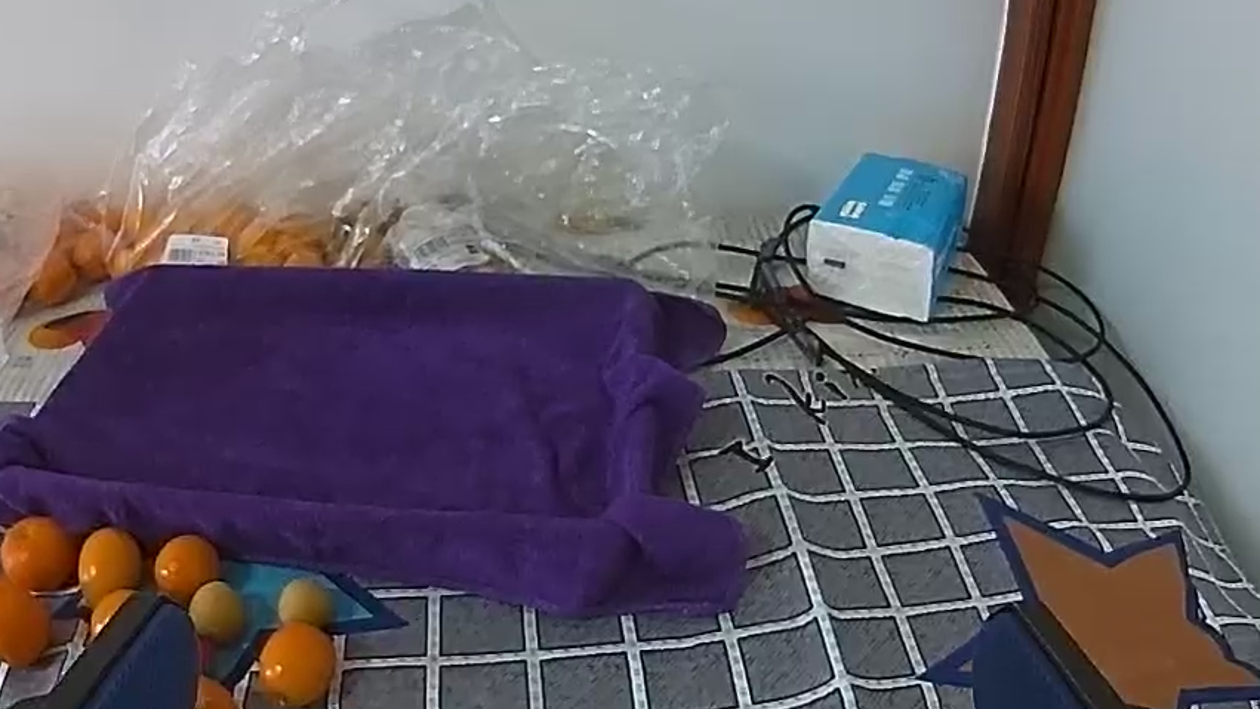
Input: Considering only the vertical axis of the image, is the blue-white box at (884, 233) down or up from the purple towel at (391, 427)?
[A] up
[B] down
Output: A
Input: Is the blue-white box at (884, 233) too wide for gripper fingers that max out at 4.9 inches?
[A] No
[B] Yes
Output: A
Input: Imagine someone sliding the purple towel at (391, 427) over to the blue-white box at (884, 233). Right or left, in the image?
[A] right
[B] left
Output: A
